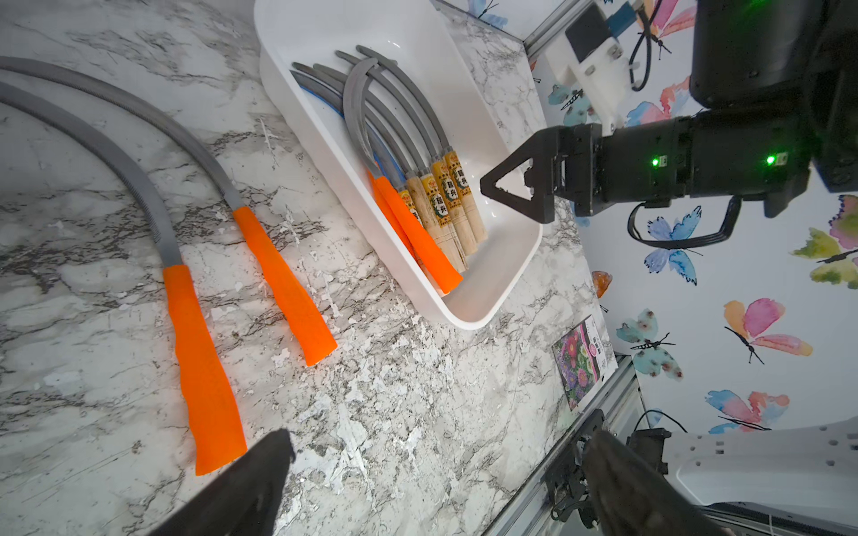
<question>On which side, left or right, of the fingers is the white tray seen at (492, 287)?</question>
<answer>Right.</answer>
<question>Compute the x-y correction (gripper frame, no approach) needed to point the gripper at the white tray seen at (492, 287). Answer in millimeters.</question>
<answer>Right by 77 mm, down by 101 mm.</answer>
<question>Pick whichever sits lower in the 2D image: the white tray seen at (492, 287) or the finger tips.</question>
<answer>The finger tips.</answer>
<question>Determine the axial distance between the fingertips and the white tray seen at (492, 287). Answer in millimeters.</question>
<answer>273 mm.</answer>
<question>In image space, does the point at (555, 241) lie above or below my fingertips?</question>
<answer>Above.</answer>
